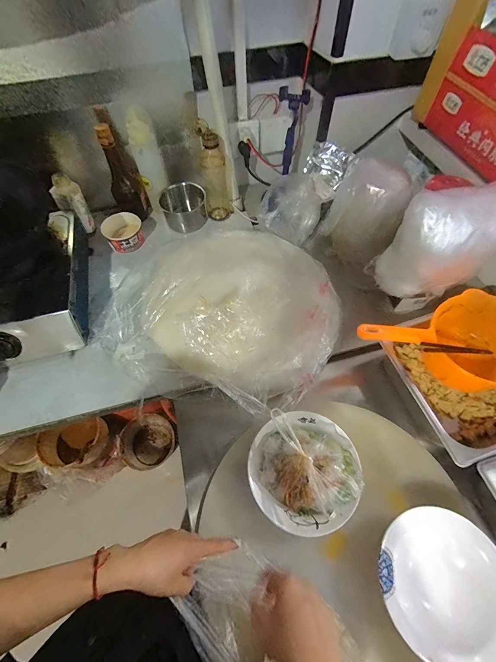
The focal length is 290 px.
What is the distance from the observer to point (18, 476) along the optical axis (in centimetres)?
126.9

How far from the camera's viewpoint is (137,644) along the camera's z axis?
0.36 m

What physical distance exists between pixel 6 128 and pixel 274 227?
2.145 feet

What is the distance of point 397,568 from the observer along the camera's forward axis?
0.45 metres

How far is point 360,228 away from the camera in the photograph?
686 millimetres

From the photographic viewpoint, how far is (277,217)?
0.70 meters

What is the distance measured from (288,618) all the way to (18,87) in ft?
3.40

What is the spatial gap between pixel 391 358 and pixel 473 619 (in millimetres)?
393

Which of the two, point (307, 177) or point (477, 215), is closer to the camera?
point (477, 215)

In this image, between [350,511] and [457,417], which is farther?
[457,417]

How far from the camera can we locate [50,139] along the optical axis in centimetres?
72.8

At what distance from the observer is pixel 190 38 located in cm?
62.3

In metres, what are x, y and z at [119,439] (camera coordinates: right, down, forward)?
(-0.502, 0.425, 1.145)

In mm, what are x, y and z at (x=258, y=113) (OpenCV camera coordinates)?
(27, -583, 786)

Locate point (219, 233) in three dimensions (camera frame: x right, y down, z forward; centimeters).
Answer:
(-7.0, -24.1, 72.5)

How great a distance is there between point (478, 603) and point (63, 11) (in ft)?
4.38

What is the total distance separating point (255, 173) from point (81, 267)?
1.915 feet

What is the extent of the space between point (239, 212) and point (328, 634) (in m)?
0.89

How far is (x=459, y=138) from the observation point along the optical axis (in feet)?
1.97

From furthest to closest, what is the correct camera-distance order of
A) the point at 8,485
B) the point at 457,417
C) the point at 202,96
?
the point at 8,485 > the point at 202,96 > the point at 457,417

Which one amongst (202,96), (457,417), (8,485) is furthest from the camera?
(8,485)

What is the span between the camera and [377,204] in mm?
632
